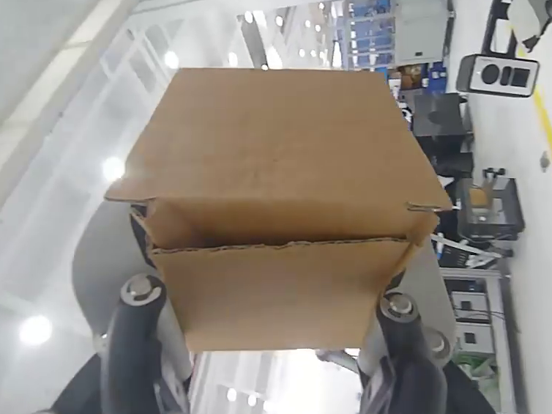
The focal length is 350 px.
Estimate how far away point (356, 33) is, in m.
5.805
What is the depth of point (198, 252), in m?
0.091
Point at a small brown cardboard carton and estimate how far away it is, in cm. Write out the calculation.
Pixel: (282, 196)
Endpoints: (132, 210), (436, 210)
Apparent size = 436 - 132 = 304 px
Physical size ≈ 7.6 cm
Depth = focal length × physical size / apparent size = 350 × 7.6 / 304 = 8.8 cm
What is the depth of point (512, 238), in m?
2.794
